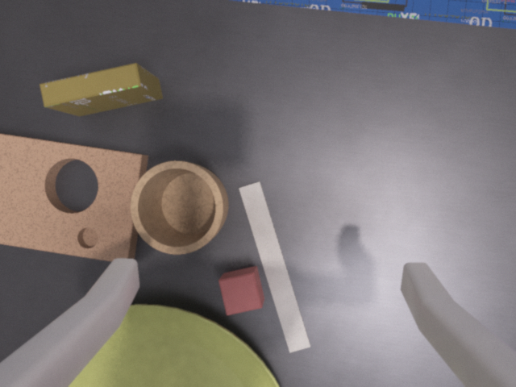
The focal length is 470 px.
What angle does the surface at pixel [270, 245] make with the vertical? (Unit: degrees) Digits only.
90

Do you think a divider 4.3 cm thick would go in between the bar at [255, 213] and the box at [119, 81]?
Yep

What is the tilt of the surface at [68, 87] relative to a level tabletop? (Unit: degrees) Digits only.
0

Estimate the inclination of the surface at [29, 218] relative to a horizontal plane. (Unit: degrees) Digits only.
0

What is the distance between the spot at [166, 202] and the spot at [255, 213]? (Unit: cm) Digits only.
5.2

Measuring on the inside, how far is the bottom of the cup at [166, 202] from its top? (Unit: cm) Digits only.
3.4

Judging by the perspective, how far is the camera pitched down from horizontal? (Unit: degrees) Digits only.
85

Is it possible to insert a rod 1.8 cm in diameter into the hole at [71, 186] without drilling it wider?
Yep

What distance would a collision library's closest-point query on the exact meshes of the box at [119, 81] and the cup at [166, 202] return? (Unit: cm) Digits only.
4.0

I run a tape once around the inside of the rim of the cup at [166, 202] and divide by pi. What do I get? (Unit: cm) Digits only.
4.0

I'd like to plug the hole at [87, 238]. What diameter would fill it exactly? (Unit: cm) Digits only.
1.2

